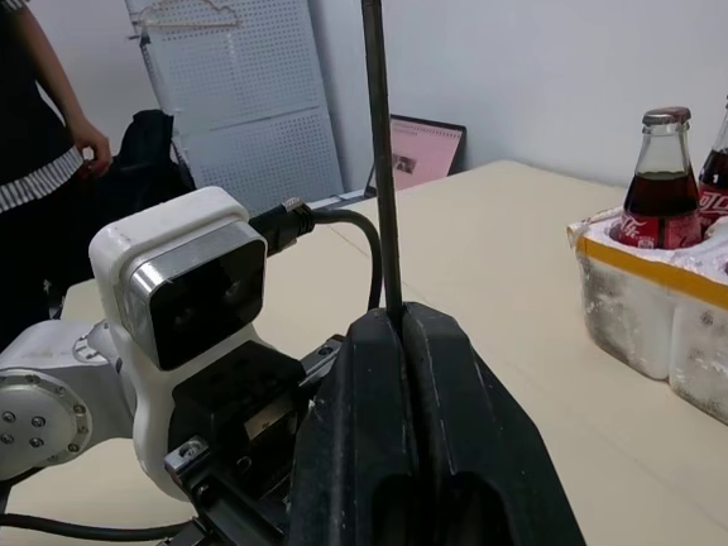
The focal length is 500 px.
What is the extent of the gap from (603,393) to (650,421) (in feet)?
0.119

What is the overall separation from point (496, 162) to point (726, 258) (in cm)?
61.3

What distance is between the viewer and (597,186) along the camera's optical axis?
723 mm

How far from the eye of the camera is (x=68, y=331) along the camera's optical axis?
230 mm

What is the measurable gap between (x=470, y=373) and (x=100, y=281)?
0.118 metres

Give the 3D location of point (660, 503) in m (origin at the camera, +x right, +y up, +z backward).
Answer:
(0.169, -0.131, -0.286)

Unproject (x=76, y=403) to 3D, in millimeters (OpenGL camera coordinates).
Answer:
(-127, -58, -214)

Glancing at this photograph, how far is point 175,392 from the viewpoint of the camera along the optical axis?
0.540ft

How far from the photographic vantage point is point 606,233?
39.1 centimetres

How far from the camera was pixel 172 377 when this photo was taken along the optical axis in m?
0.164

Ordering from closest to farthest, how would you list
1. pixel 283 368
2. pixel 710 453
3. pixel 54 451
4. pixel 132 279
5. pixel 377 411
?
pixel 377 411, pixel 132 279, pixel 283 368, pixel 54 451, pixel 710 453

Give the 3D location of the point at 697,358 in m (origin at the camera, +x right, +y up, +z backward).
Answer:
(0.216, -0.055, -0.328)

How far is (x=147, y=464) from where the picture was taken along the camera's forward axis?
0.171 metres

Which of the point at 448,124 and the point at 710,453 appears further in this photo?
the point at 448,124

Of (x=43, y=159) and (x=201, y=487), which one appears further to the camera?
(x=43, y=159)

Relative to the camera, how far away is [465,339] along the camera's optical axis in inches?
3.08

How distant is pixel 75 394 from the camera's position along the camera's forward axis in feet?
0.696

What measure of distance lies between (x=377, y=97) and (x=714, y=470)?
1.080 feet

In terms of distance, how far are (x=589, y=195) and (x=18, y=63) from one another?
1.075m

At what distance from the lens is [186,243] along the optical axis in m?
0.144

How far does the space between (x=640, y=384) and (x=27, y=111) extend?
1.130 metres

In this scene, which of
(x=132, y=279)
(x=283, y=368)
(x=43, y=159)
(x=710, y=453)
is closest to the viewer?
(x=132, y=279)

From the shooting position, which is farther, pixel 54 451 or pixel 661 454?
pixel 661 454
